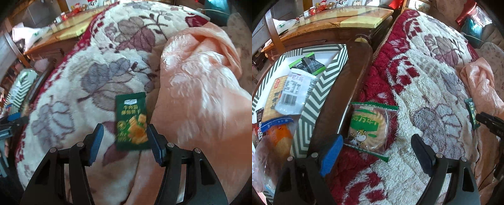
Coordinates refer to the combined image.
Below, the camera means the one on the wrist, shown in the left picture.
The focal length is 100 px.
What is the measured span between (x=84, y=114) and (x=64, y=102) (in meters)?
0.060

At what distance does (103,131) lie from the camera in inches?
6.00

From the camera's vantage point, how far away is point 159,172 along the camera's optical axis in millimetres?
110

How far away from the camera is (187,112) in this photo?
88 millimetres

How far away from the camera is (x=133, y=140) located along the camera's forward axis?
13.5 centimetres

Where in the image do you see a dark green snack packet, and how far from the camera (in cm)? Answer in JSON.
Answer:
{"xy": [131, 121], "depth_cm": 14.6}

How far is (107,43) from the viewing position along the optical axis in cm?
27.1

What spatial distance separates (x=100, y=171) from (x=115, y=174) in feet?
0.082

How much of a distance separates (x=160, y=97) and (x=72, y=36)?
0.505m

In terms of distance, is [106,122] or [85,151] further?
[106,122]

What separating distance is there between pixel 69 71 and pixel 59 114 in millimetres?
119

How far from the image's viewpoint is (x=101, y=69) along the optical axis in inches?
8.16

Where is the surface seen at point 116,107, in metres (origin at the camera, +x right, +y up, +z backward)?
(-0.014, -0.007, -0.165)

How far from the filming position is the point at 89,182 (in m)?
0.110

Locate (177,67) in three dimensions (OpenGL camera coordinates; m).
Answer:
(0.090, 0.061, -0.140)

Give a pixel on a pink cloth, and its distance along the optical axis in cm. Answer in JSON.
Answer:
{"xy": [196, 94], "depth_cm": 8.2}

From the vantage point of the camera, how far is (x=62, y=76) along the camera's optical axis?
0.214 metres

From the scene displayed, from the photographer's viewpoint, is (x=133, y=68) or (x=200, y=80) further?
(x=133, y=68)

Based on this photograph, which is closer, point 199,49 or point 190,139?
point 190,139
